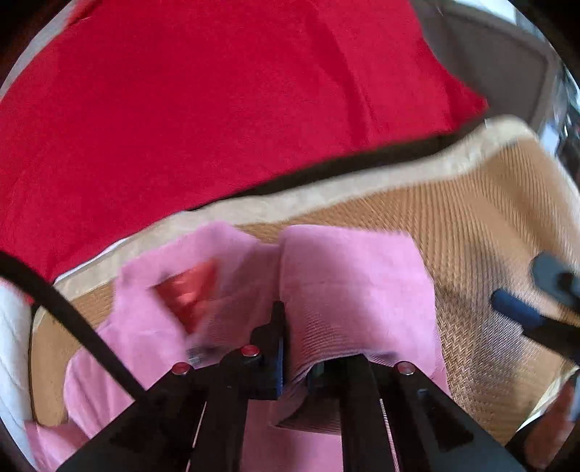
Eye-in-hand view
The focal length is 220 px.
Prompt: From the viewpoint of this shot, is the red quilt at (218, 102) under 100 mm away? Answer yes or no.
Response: No

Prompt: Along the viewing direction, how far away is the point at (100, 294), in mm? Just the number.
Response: 234

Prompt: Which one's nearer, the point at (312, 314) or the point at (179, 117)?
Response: point at (312, 314)

